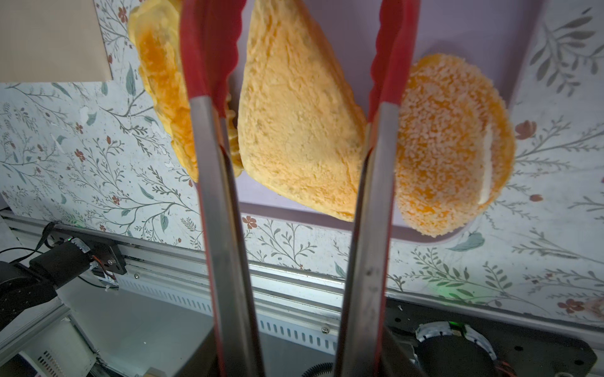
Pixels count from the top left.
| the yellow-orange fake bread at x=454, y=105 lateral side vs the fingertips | right |
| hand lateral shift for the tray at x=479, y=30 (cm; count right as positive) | +11.1 |
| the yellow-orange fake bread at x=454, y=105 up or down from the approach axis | up |
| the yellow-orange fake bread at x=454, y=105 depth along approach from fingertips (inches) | 2.0 |
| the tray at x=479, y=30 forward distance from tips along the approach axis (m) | 0.091 |
